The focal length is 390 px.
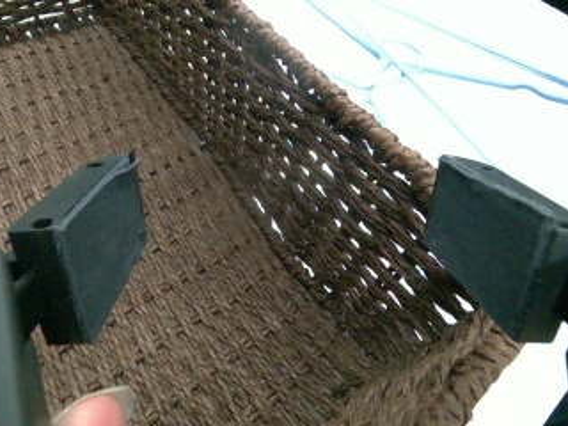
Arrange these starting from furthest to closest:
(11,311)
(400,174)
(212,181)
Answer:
(212,181) → (400,174) → (11,311)

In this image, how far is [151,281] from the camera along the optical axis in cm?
21.2

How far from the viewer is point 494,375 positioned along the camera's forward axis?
0.098m

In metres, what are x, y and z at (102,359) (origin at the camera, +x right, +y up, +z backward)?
(-0.090, -0.073, -0.185)

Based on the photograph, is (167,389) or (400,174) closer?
(400,174)

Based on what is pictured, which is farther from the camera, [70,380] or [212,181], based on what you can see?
[212,181]

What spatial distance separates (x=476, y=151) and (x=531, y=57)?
201mm

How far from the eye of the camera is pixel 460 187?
9.6 centimetres

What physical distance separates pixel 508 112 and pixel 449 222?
0.342m

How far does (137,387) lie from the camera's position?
0.181 m

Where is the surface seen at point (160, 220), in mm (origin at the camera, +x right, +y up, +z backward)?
(-77, -5, -235)

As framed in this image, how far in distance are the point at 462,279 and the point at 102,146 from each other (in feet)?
0.791

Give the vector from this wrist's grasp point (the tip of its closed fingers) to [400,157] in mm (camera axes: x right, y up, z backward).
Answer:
(41, 15, -29)

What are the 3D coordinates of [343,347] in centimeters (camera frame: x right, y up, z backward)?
(3.2, -7.3, -21.2)

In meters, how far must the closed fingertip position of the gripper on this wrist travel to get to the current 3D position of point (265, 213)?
0.135

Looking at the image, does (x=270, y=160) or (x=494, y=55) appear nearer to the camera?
(x=270, y=160)

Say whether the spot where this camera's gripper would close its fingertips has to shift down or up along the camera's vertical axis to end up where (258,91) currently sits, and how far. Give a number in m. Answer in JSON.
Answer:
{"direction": "up", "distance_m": 0.055}

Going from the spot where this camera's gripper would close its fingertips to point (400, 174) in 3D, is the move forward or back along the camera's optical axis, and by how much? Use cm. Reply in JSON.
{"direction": "forward", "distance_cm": 3.2}

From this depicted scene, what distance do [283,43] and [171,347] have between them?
155 millimetres

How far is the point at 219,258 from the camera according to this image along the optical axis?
0.747 feet

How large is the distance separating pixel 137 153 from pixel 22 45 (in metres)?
0.148

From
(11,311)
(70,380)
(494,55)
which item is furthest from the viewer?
(494,55)

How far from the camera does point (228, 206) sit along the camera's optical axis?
249 millimetres

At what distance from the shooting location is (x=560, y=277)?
7.6cm

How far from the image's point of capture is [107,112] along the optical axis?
0.903ft

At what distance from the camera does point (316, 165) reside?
0.582ft

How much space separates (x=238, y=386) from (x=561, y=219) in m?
0.163
